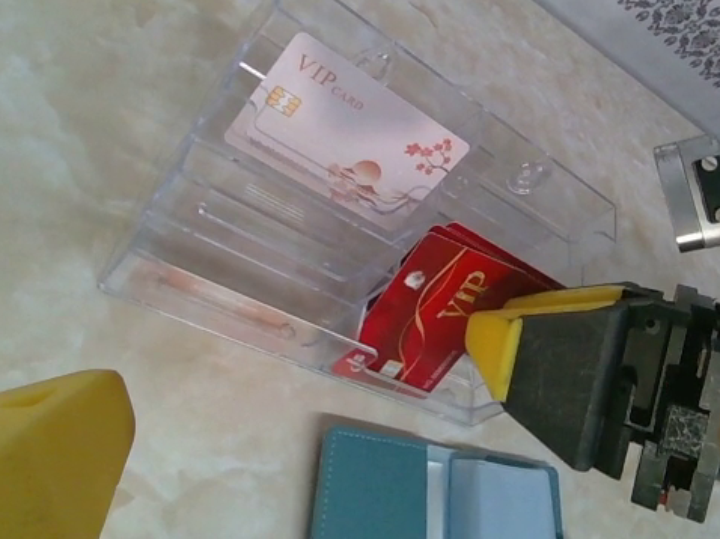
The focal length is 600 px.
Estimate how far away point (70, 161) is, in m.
0.233
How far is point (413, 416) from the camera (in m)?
0.293
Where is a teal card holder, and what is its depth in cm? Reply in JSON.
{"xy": [402, 502], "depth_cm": 26.0}
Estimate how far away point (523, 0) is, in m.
0.563
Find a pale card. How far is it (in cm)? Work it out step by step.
Location: (348, 125)
Edge pixels: (260, 83), (427, 197)
Span in the image = √((427 - 260)² + (197 - 83)²) = 202 px
Physical span ≈ 8.4 cm
Depth = focal length · physical span / span in the image = 600 · 8.4 / 202 = 25.0 cm
